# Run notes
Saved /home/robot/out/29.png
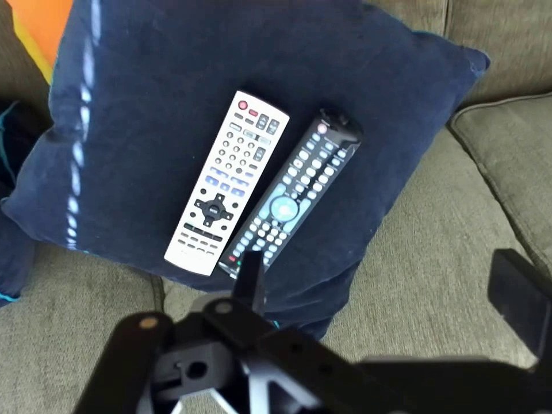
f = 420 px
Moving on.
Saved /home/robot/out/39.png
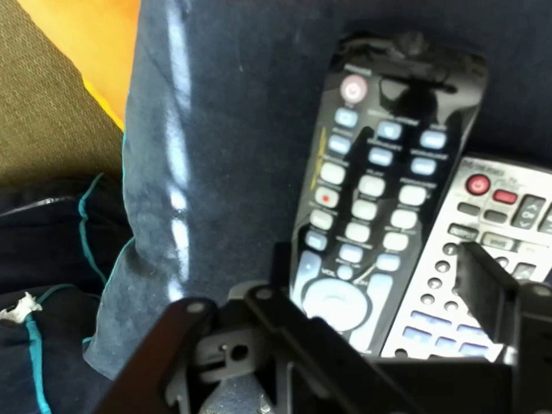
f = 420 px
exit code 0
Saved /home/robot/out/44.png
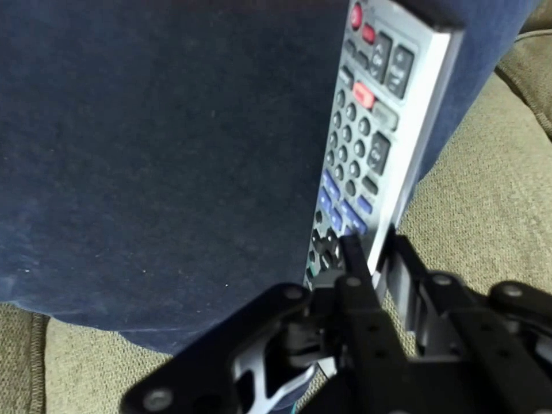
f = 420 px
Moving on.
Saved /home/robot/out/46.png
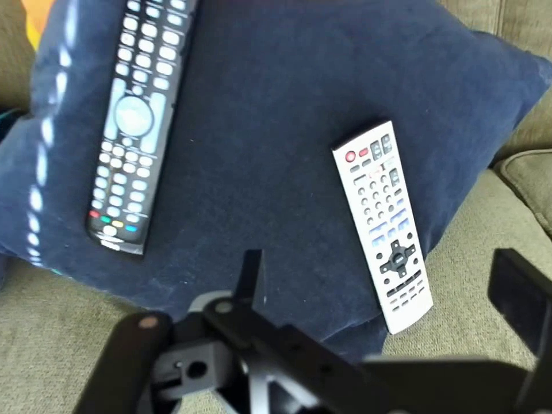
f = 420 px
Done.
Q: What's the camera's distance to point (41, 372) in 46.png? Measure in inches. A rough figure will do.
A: 18 inches
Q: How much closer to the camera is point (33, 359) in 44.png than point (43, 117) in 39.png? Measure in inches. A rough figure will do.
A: 3 inches
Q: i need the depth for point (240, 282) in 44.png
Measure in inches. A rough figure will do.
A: 9 inches
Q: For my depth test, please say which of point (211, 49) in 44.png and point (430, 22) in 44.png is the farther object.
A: point (211, 49) in 44.png
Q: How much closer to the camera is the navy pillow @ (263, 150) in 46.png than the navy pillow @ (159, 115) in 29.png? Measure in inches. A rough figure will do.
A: 3 inches
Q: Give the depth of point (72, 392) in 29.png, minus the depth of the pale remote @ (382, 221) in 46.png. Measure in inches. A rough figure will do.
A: 8 inches
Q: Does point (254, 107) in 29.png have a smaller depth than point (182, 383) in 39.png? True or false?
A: false
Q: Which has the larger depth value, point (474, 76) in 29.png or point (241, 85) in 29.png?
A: point (474, 76) in 29.png
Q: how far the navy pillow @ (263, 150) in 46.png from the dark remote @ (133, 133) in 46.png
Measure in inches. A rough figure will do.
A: 4 inches
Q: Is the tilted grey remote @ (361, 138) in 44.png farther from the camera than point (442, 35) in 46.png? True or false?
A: false
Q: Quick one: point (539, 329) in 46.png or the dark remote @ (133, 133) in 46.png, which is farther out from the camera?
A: the dark remote @ (133, 133) in 46.png
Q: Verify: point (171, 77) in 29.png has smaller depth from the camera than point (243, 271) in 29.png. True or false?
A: false
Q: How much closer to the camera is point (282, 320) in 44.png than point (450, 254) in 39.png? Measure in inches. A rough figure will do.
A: 2 inches
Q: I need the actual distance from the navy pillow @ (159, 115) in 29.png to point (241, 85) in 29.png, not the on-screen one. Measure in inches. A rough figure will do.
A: 3 inches
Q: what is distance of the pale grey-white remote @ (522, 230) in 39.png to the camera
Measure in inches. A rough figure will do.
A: 6 inches
